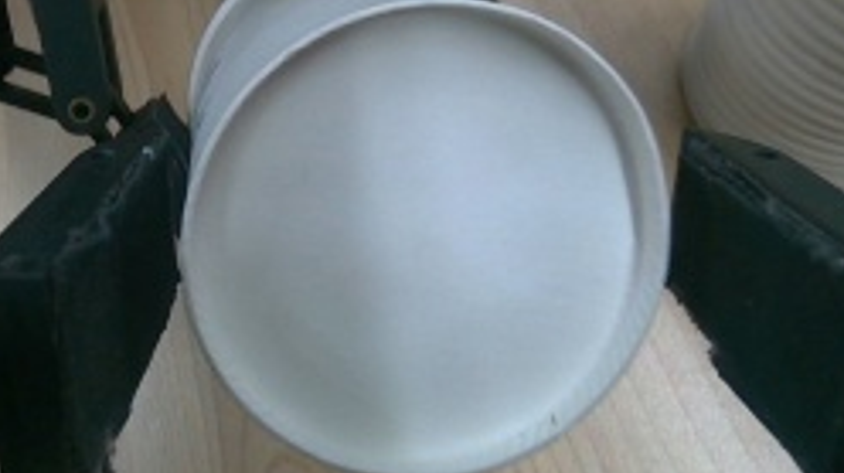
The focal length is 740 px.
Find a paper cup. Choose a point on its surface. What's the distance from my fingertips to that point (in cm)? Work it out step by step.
Where the fingertips would meet: at (414, 175), depth ~ 11.2 cm
Paper cup: at (423, 243), depth ~ 7.9 cm
Forward = object depth - fingertip depth = 7.9 - 11.2 = -3.3 cm
Right of the fingertips ~ -0.2 cm
Down from the fingertips ~ 0.5 cm
Straight-line distance = sqrt(forward**2 + right**2 + down**2) = sqrt((-3.3)**2 + (-0.2)**2 + 0.5**2) = 3.3 cm
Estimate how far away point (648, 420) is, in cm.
18.7
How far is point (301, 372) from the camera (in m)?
0.081
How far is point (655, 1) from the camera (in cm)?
24.0
